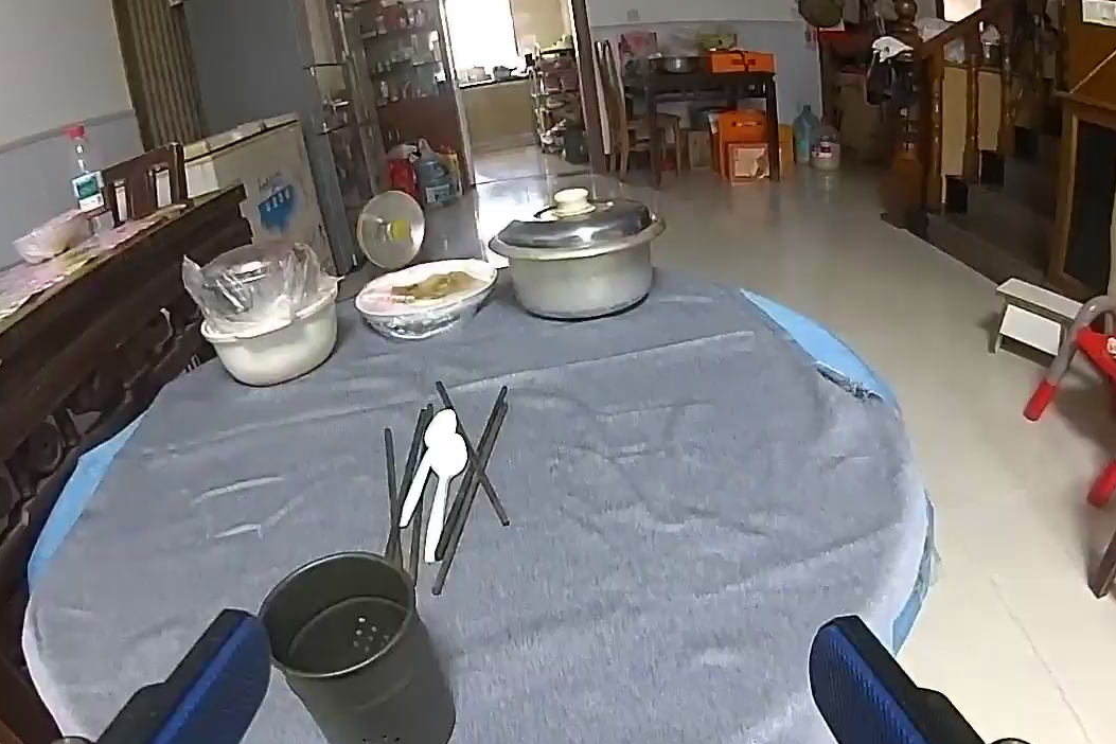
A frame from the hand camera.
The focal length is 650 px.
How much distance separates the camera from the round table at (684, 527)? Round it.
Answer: 46 centimetres
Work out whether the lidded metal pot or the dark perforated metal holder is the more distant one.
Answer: The lidded metal pot
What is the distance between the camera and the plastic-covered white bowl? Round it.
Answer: 71 centimetres
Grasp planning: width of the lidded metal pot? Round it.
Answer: 20 centimetres
